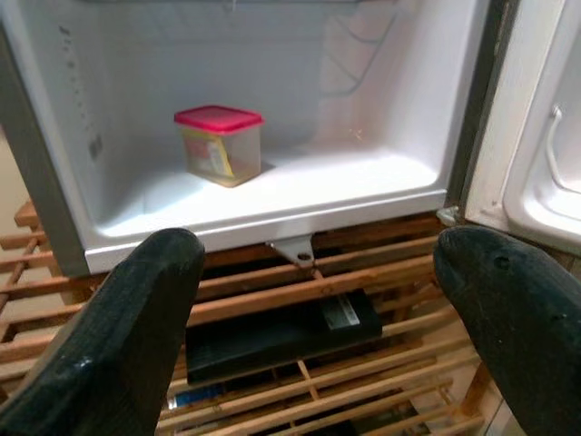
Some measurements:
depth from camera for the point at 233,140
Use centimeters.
About 38.6 cm.
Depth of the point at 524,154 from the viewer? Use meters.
About 0.298 m.
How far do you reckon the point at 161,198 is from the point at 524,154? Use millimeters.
About 339 mm.
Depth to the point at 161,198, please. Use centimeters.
About 38.6 cm.
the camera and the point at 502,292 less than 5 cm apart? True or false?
False.
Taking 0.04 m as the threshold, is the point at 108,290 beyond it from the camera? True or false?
True.
